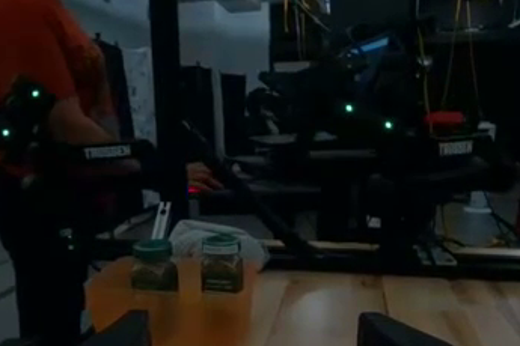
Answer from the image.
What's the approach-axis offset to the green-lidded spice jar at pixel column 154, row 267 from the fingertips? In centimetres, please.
Around 40.9 cm forward.
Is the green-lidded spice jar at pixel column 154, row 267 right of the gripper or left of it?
Should be left.
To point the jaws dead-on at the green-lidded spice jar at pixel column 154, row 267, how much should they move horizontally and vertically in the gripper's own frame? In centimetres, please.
Go 8.0 cm left and 15.9 cm down.
